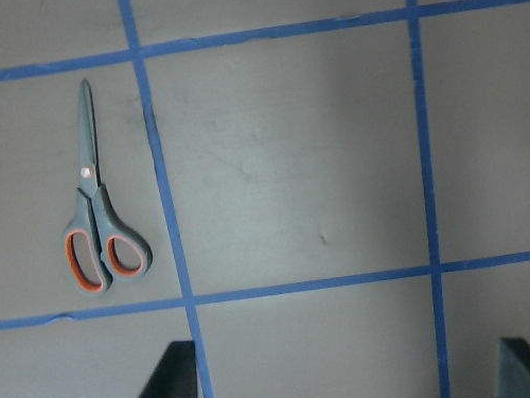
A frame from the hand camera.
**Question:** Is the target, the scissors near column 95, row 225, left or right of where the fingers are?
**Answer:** left

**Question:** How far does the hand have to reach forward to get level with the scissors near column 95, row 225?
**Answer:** roughly 299 millimeters

